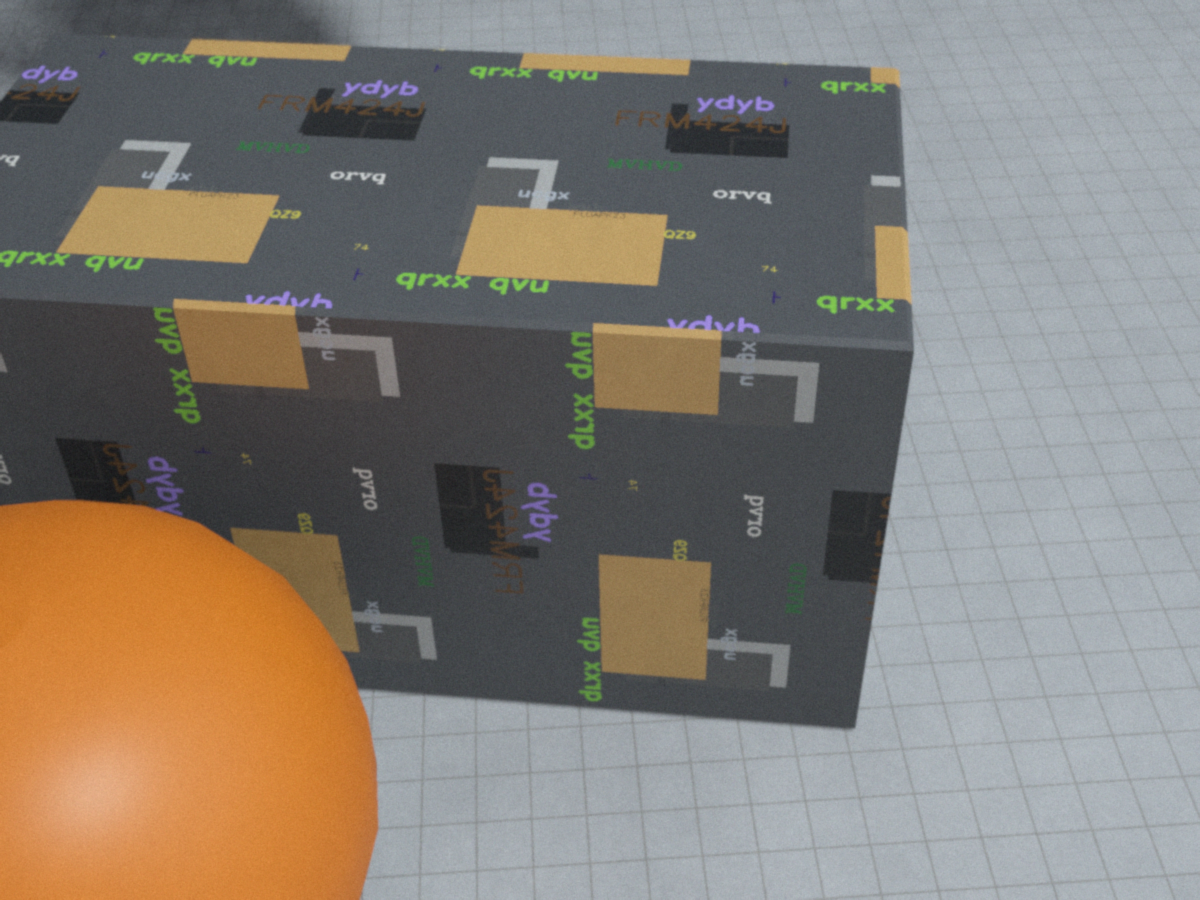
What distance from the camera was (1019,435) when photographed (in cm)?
28.3

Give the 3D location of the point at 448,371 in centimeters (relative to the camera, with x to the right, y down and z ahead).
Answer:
(-1.9, -1.0, 19.5)

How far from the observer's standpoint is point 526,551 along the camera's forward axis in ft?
0.708

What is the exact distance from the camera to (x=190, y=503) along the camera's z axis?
0.217m

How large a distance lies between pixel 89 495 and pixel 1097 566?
0.162 metres

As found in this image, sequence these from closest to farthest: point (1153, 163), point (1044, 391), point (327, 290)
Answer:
point (327, 290)
point (1044, 391)
point (1153, 163)

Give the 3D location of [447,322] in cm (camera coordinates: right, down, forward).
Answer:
(-1.9, -1.6, 18.9)

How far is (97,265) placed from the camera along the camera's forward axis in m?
0.198

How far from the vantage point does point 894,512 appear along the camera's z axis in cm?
26.9

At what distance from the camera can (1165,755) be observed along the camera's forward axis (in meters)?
0.231

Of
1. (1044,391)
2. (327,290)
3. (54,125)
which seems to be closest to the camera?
(327,290)

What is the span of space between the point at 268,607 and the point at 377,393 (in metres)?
0.034

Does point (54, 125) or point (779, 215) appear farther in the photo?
point (54, 125)

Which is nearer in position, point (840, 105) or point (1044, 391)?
point (840, 105)

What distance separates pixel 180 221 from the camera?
8.09 inches

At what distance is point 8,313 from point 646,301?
3.21 inches

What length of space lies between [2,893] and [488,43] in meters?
0.289

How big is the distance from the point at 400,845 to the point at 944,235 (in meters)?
0.182

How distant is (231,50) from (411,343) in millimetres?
76

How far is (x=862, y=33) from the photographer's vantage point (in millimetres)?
397

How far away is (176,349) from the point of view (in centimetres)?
19.8

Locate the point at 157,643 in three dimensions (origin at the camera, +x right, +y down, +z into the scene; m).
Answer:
(-0.047, 0.021, 0.164)

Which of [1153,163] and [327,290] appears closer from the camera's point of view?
[327,290]
